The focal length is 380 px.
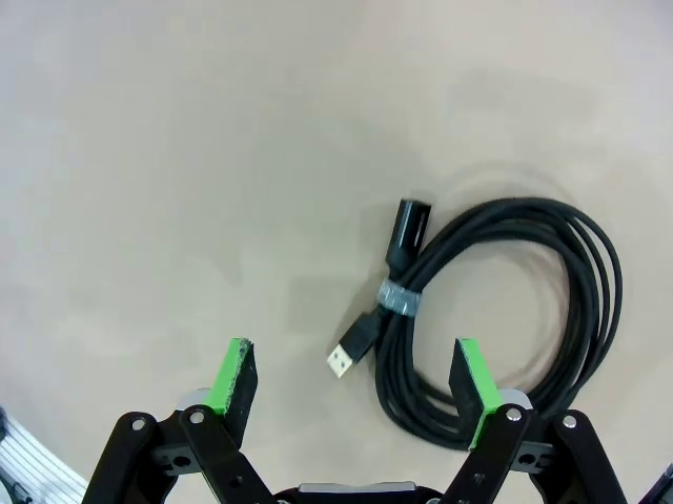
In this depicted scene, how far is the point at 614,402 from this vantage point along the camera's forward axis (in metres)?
0.192

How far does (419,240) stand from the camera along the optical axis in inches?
6.66

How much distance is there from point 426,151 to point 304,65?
7.3cm

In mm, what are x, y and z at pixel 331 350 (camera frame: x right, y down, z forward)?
(-3, 47, 190)

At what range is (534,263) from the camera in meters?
0.181

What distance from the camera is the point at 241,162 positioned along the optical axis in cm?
17.8

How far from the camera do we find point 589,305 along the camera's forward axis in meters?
0.170

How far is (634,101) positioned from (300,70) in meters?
0.197

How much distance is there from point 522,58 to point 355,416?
0.698ft

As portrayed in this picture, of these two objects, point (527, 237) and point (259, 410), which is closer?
point (527, 237)

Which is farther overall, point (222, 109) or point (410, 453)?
point (410, 453)

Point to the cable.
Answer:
[527, 314]

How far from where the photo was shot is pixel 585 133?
170 millimetres

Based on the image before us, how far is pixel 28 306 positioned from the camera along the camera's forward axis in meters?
0.194

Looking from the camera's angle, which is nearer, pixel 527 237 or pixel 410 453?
pixel 527 237

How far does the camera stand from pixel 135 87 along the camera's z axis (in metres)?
0.173

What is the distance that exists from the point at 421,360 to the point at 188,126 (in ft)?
0.556

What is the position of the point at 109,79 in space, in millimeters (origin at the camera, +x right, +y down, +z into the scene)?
(-130, -102, 172)
